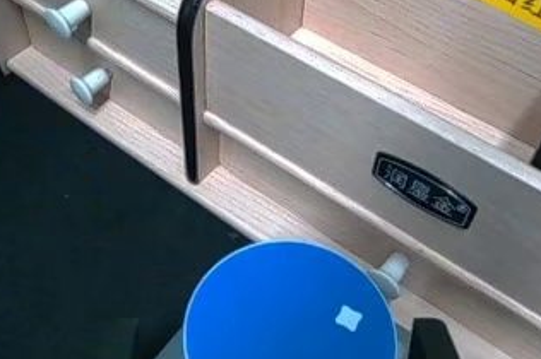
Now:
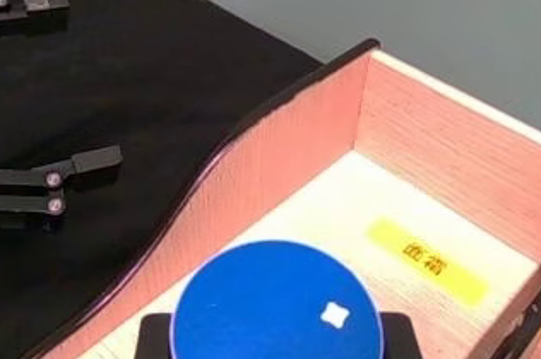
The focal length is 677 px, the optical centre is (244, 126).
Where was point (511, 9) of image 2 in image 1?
out of view
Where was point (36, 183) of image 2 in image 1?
out of view
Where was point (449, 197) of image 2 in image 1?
out of view
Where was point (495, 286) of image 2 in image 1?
out of view
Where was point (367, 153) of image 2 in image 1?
out of view
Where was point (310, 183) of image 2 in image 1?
out of view
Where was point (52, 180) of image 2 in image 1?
out of view
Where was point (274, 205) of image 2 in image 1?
out of view
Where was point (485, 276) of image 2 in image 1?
out of view
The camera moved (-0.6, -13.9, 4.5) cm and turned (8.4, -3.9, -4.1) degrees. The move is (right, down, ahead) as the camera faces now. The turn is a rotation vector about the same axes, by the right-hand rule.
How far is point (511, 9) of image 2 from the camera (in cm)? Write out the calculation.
Same point in image 1: out of view, so can't triangulate
Estimated depth ≈ 38.5 cm
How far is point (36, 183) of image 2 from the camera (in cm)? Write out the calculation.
Same point in image 1: out of view, so can't triangulate
Estimated depth ≈ 24.0 cm
